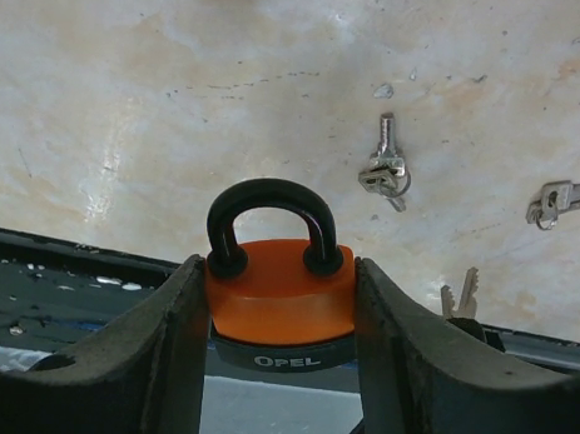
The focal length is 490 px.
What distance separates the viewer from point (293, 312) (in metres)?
0.133

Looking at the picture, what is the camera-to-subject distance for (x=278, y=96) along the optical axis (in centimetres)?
22.2

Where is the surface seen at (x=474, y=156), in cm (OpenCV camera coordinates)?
(9.7, -3.2, 25.9)

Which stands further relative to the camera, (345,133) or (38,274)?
(38,274)

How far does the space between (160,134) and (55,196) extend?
7.7 centimetres

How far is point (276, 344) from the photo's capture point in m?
0.144

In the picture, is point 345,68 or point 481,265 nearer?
point 345,68

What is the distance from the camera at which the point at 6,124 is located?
22.4cm

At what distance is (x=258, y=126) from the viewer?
23.5 cm

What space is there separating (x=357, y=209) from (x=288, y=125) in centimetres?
7.6

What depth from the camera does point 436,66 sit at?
0.214 m

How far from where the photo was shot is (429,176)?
26.9cm

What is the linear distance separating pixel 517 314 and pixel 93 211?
1.088 feet

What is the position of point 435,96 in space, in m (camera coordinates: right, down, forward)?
(0.068, -0.056, 0.227)

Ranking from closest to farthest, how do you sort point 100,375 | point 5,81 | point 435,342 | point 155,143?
point 100,375 < point 435,342 < point 5,81 < point 155,143

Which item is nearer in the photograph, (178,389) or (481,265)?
(178,389)

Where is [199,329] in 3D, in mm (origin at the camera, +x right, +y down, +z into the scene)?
(-22, 28, 122)

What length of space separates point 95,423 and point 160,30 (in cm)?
17.1

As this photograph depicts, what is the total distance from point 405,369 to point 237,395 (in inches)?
16.92

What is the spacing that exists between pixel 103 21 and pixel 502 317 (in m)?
0.363

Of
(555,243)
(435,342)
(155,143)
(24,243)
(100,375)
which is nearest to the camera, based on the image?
(100,375)

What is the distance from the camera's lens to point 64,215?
0.275 m

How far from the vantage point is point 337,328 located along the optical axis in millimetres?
141
